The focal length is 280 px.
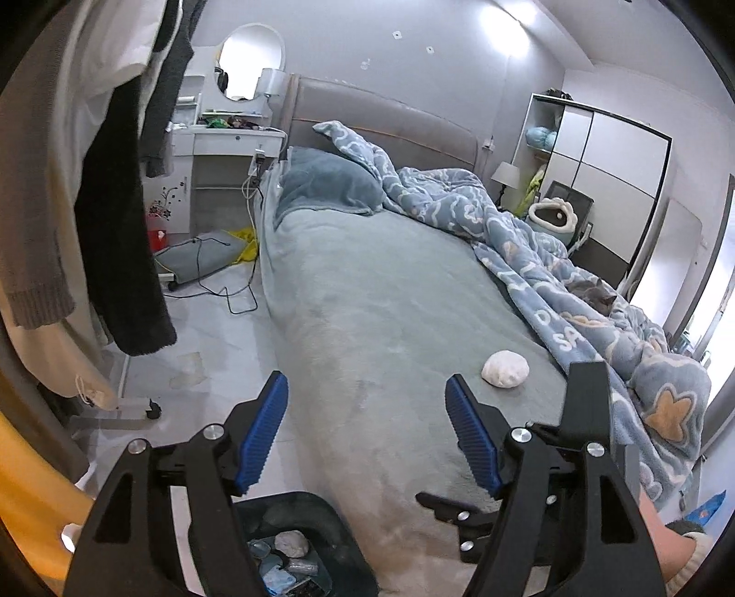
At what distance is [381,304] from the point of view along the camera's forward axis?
49.7 centimetres

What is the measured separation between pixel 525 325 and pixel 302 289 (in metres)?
0.50

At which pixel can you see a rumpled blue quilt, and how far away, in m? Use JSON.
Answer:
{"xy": [528, 239], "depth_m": 0.951}

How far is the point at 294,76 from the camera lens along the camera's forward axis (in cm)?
121.6

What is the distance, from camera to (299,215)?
849mm

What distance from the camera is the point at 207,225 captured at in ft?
4.99

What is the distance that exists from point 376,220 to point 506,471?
94.7 cm

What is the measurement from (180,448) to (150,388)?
0.83m

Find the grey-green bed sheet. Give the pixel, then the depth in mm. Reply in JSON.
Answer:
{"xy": [391, 285], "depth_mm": 562}

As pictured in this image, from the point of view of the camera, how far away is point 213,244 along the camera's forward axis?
1.23 metres

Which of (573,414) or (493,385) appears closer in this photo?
(573,414)

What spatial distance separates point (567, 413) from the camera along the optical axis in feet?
0.33

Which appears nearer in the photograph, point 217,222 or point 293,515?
point 293,515

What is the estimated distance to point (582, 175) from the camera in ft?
5.31

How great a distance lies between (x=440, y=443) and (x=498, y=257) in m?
0.67

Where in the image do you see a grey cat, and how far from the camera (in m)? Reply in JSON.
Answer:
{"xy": [592, 294], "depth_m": 0.644}

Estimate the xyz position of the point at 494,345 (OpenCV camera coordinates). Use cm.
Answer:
(23.0, 7.3, 46.4)

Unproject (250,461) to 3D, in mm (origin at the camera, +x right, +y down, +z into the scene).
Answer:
(-35, 47, 71)

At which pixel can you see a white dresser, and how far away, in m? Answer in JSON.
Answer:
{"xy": [229, 137], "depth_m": 1.127}

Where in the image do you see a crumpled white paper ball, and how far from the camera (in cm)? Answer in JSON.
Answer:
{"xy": [505, 369], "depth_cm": 35.7}

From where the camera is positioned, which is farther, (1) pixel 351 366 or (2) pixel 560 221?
(2) pixel 560 221

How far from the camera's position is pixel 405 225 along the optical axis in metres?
0.98
